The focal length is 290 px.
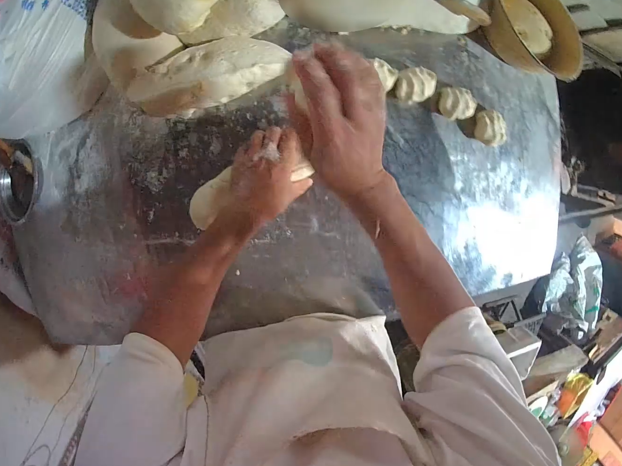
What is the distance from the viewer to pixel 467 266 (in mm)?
544

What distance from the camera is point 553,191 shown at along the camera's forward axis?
1.720 feet

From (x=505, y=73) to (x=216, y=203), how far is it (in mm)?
628

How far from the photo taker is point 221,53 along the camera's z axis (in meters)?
0.349

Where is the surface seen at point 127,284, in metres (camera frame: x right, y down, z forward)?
(-0.369, 0.096, 0.486)

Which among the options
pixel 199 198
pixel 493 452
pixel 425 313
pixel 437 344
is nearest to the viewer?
pixel 493 452

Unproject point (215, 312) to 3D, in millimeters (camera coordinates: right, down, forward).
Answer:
(-183, 148, 513)

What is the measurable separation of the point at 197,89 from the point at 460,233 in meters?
0.530

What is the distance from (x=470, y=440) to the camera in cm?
16.8

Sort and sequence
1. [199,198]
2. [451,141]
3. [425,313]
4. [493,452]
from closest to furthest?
1. [493,452]
2. [425,313]
3. [199,198]
4. [451,141]

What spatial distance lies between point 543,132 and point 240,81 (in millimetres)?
653

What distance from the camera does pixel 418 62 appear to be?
16.93 inches

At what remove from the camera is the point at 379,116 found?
0.836ft

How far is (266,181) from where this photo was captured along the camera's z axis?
0.378 meters

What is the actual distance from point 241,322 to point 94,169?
1.361ft

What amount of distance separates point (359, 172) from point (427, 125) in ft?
0.963

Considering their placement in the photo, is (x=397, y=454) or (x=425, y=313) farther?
(x=425, y=313)

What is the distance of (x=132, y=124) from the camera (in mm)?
414

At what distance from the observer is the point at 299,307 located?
0.529 metres

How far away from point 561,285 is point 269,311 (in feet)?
6.367

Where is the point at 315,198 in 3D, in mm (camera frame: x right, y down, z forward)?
(8, -58, 487)

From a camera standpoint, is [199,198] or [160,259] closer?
[199,198]
